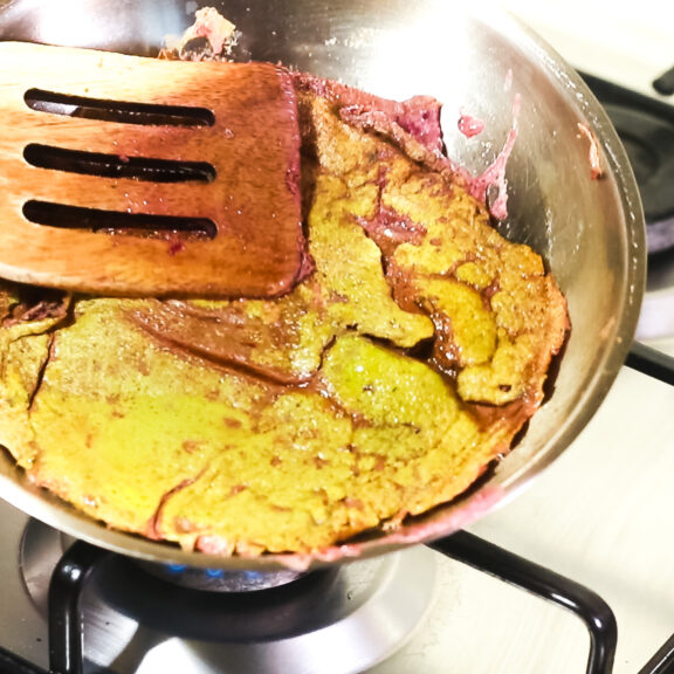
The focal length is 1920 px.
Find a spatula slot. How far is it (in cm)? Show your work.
Pixel: (116, 164)
Opposite edges: (23, 155), (214, 174)
Apparent size = sqrt((214 - 23)**2 + (174 - 155)**2) = 192 px
Physical size ~ 6.2 cm
Depth = focal length * physical size / apparent size = 1920 * 6.2 / 192 = 62.0 cm
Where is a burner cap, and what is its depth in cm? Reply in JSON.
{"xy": [661, 174], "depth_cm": 73.1}
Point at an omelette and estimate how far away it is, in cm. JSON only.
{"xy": [286, 365], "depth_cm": 61.1}
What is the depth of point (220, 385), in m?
0.601
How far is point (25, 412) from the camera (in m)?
0.584
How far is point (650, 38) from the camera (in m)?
0.851
